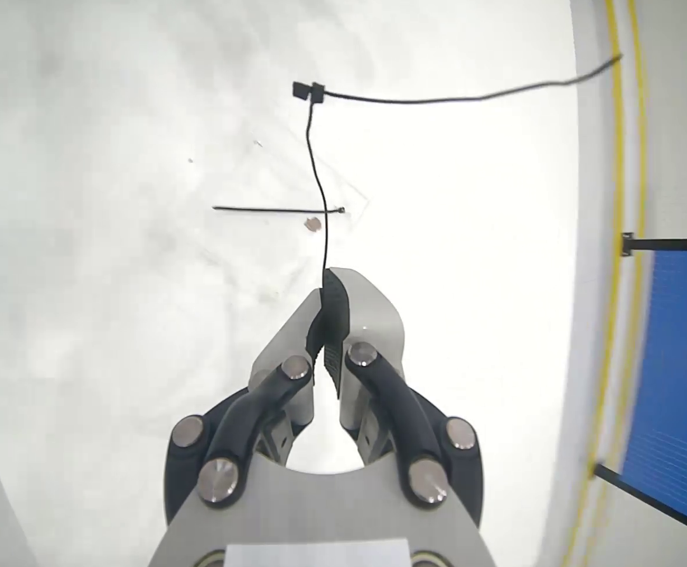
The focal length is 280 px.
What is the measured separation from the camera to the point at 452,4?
25.0cm

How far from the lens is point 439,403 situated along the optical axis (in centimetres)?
29.4

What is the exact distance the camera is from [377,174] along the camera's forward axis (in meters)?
0.241

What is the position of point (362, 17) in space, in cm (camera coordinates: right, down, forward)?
(1.6, -22.6, 21.9)

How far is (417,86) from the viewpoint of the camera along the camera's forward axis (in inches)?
9.70

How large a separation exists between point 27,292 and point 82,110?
0.406 ft

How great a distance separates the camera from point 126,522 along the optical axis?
0.193 meters

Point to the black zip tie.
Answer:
(278,210)

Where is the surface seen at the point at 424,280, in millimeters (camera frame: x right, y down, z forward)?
(75, 0, 271)

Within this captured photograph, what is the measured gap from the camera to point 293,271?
0.224 meters

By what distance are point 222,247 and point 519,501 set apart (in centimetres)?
48.0

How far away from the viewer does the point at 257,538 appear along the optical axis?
0.048m

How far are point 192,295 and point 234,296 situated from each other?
2.9 cm

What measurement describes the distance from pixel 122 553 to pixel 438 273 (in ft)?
1.138

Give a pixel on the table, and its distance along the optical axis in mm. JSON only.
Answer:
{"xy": [117, 112], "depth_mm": 167}

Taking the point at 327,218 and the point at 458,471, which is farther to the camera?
the point at 327,218

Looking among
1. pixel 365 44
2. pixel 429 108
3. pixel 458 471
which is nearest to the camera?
pixel 458 471

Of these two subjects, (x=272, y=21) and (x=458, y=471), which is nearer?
(x=458, y=471)

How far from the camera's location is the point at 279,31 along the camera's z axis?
197 millimetres
